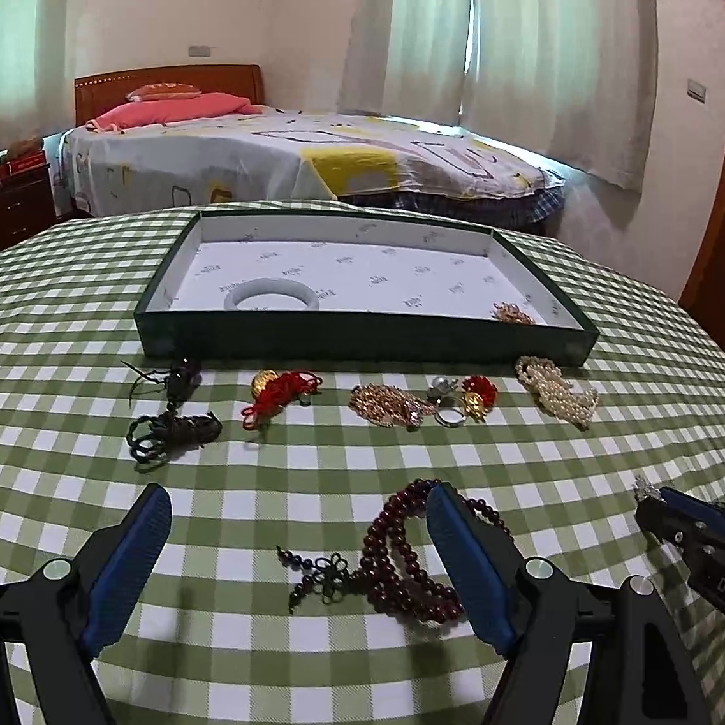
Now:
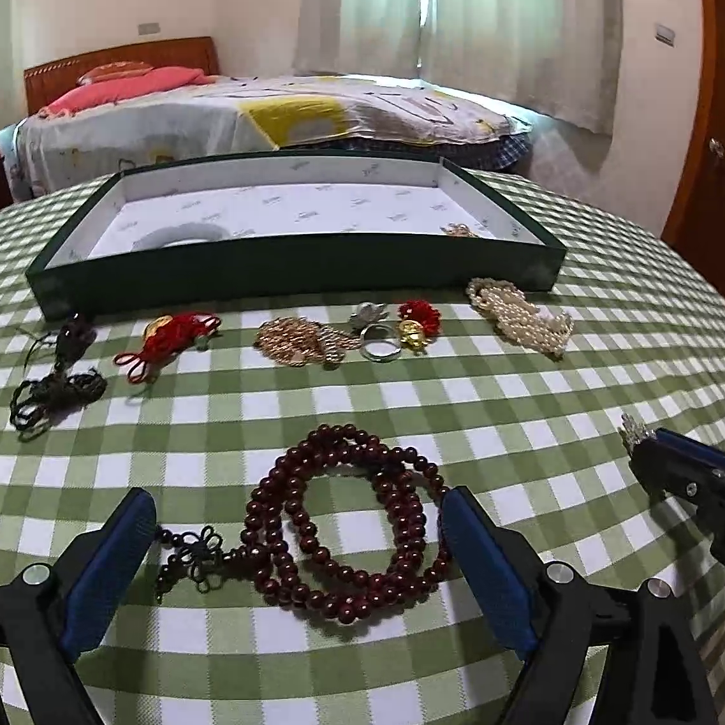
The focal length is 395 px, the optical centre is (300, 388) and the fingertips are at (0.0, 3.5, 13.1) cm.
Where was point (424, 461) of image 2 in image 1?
[490, 509]
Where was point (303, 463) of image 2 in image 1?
[403, 507]
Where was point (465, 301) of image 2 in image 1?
[514, 376]
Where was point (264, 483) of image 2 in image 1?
[377, 522]
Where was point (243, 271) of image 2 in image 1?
[336, 338]
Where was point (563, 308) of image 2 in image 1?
[591, 383]
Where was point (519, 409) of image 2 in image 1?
[553, 470]
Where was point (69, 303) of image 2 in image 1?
[174, 345]
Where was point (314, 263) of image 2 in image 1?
[398, 337]
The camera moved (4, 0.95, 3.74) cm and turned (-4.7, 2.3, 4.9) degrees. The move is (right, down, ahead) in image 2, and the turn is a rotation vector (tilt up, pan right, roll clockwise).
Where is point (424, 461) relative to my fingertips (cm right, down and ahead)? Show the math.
Same point in image 1: (490, 509)
Lens distortion: too large to triangulate
Depth ≈ 12.8 cm
Right of the camera ≈ 4.2 cm
Down from the camera ≈ 2.5 cm
From the fingertips = (right, down, depth) - fingertips = (4.2, 2.5, 12.8) - (0.0, 3.5, 13.1) = (4.2, -1.0, -0.3) cm
Between the fingers? maybe
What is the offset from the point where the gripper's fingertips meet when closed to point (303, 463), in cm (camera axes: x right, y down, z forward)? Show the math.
Same point in image 1: (403, 507)
Lens distortion: too large to triangulate
Depth ≈ 12.9 cm
Right of the camera = (x - centre x) * depth / focal length = (303 - 300) * 12.9 / 395 = 0.1 cm
Down from the camera = (y - centre y) * depth / focal length = (463 - 388) * 12.9 / 395 = 2.4 cm
From the fingertips = (right, down, depth) - fingertips = (0.1, 2.4, 12.9) - (0.0, 3.5, 13.1) = (0.1, -1.1, -0.2) cm
Between the fingers? yes
